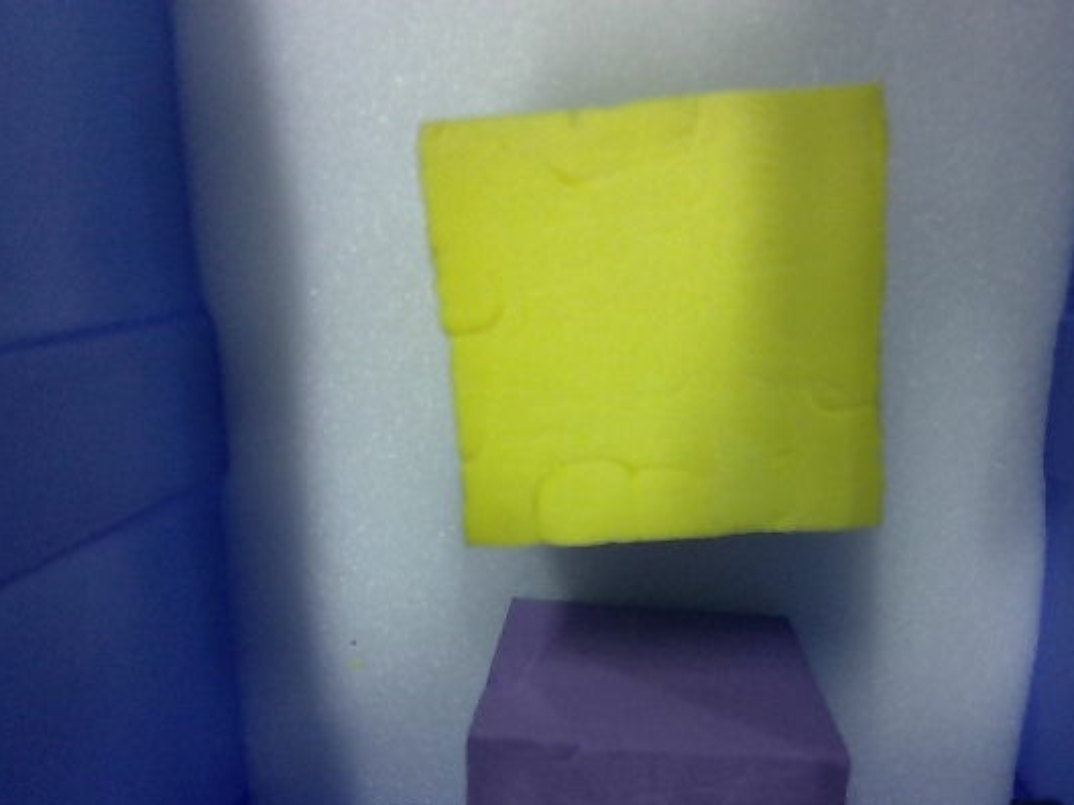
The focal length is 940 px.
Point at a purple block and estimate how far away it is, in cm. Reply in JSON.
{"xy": [655, 791], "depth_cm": 14.7}
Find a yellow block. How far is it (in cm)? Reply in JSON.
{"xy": [664, 314], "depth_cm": 12.6}
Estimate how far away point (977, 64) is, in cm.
17.4
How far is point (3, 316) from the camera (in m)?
0.13
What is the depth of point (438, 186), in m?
0.12
